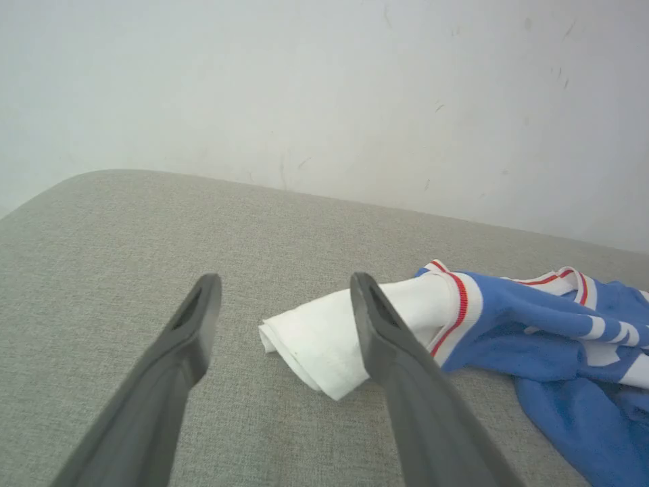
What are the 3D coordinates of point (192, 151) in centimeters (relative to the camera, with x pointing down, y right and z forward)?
(-16.3, -23.5, 57.4)

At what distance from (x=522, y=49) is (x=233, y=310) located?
548 mm

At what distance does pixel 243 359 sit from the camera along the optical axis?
21.0 cm

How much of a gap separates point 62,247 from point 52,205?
0.329 ft

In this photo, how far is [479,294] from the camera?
7.20 inches

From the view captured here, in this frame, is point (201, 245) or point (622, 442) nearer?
point (622, 442)

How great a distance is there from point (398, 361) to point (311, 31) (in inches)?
20.66

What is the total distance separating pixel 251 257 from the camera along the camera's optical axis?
0.29 meters

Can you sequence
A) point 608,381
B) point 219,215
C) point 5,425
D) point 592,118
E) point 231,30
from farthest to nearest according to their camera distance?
point 592,118 → point 231,30 → point 219,215 → point 608,381 → point 5,425

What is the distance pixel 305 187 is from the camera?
0.62m

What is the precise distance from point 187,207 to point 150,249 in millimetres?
86

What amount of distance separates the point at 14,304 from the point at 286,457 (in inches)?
8.48

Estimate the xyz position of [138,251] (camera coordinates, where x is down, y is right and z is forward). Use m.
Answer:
(0.008, -0.162, 0.279)

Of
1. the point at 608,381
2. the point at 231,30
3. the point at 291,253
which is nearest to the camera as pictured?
the point at 608,381

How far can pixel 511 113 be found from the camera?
1.784 feet

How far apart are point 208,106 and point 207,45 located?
3.55 inches

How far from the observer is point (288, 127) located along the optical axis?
554 mm

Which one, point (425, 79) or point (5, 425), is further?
point (425, 79)

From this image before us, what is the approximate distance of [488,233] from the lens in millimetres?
445

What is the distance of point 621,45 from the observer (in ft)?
1.60

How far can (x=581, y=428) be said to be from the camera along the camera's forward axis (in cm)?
19.9

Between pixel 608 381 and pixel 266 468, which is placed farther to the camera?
pixel 608 381

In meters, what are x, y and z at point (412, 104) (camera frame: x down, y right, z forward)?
(-0.220, 0.138, 0.537)
